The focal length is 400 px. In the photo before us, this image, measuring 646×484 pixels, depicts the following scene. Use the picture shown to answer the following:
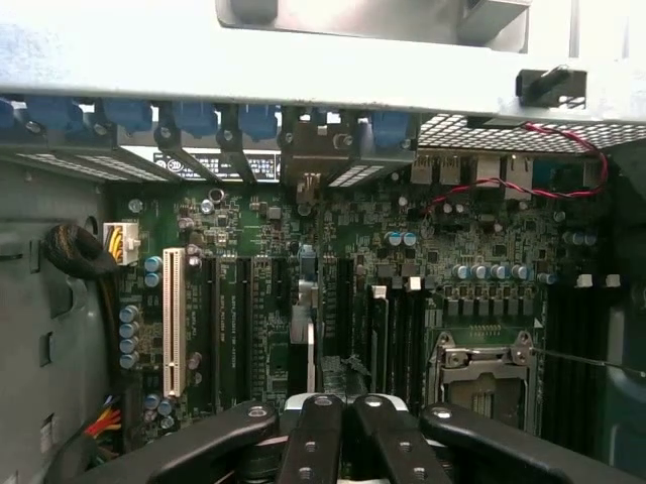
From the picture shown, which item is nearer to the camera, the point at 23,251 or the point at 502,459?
the point at 502,459

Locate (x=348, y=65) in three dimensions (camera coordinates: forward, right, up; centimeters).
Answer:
(9.5, 0.6, 4.4)

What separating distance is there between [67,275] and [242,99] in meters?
0.153

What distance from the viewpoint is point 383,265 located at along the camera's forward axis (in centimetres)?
24.8

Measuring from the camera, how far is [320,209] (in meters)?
0.241

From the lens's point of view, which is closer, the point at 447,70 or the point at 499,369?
the point at 447,70

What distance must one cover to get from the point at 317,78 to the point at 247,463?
3.65 inches

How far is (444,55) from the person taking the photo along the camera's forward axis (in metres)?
0.098

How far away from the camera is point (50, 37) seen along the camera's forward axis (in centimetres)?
8.7

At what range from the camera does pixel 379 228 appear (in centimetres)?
25.0

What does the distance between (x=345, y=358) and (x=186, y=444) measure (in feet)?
0.565

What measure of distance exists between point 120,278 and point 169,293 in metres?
0.034

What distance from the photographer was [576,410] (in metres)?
0.271

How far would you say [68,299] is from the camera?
0.194m

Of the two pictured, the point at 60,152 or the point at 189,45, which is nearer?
the point at 189,45

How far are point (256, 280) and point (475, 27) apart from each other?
21.7 centimetres

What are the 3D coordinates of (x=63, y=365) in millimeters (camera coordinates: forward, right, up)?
(190, -125, -57)

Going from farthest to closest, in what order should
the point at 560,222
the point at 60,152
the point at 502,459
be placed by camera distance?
the point at 560,222, the point at 60,152, the point at 502,459

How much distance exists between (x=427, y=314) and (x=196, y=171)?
0.165m

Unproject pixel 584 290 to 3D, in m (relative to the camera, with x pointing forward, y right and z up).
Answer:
(0.265, 0.177, -0.030)

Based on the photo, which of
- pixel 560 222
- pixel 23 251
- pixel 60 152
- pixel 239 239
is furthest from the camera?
pixel 560 222

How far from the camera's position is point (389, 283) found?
0.797 feet

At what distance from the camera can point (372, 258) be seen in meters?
0.251
